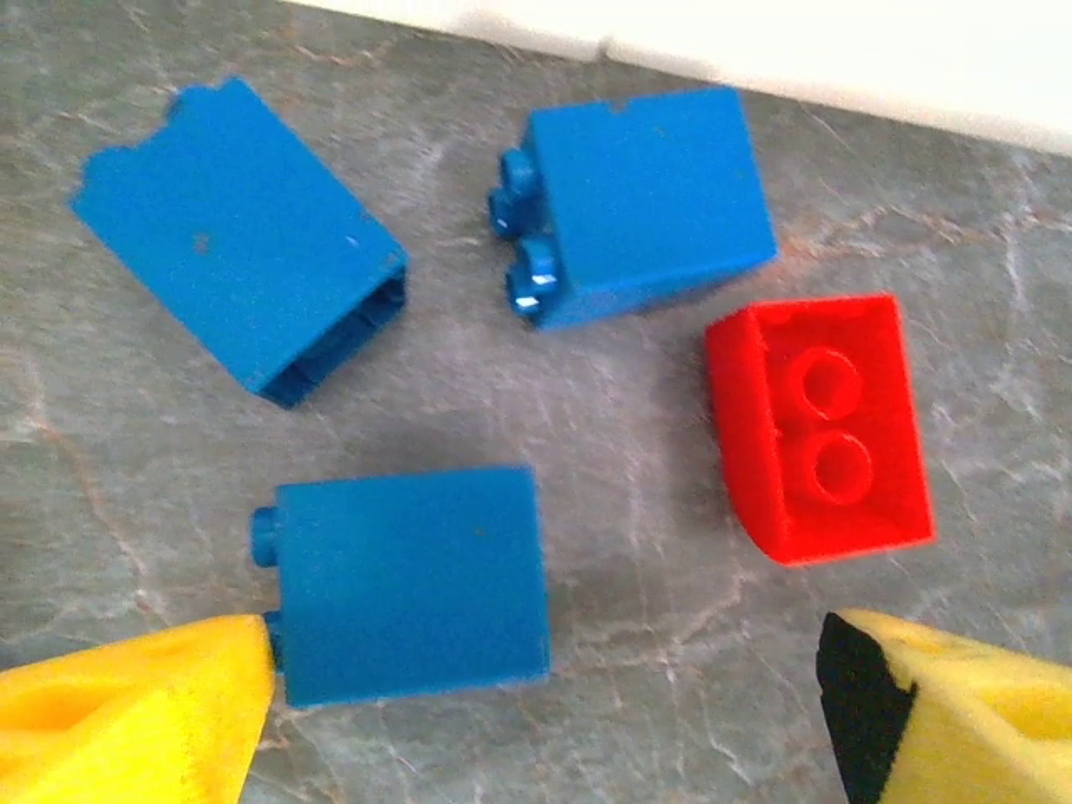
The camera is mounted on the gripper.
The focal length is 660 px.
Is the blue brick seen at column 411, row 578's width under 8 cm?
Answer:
yes
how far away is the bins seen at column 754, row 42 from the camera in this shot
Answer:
11.7 cm
